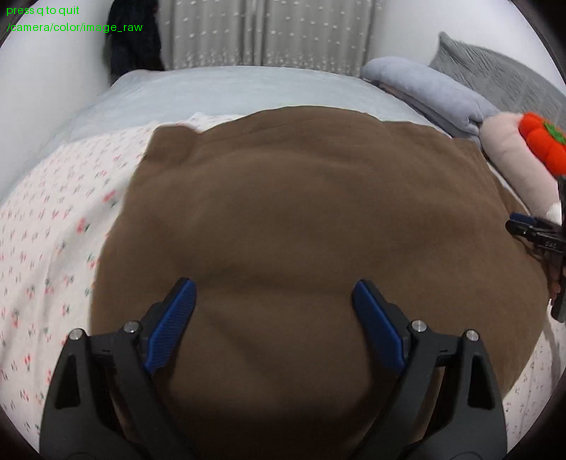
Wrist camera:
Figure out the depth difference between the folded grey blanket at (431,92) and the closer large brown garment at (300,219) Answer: 0.427 m
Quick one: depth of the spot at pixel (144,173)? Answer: 0.162 m
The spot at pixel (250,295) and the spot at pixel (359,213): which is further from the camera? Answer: the spot at pixel (359,213)
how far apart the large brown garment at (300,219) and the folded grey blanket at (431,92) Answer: 0.901 m
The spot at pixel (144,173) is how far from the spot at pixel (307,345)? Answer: 0.180 m
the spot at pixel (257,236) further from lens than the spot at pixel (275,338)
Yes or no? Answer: yes
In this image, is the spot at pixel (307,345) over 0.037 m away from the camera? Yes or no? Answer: yes
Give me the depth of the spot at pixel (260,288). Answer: 0.109 m
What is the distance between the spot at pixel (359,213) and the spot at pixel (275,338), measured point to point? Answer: 0.090 m
